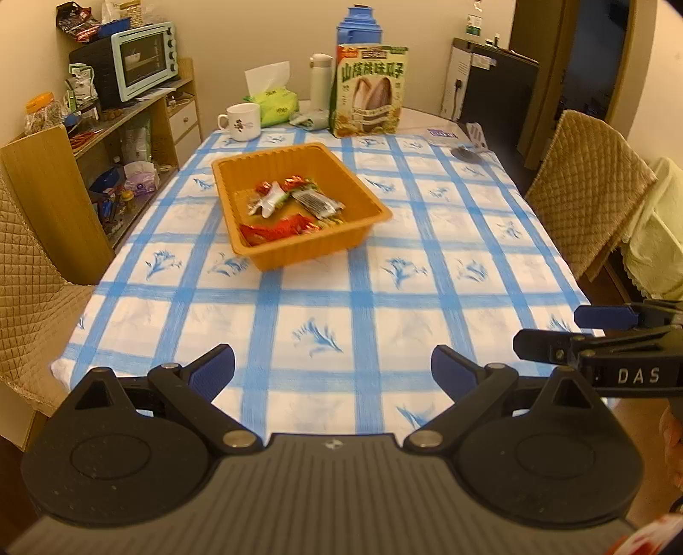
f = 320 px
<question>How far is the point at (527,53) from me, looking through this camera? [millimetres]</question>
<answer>1881mm</answer>
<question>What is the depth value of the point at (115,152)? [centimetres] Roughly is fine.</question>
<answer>116cm</answer>
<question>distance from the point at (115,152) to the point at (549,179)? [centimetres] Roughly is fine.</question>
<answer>182cm</answer>
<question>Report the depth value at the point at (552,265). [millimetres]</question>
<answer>465mm</answer>
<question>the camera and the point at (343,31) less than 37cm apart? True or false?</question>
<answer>False</answer>
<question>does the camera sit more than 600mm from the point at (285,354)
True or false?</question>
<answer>False</answer>
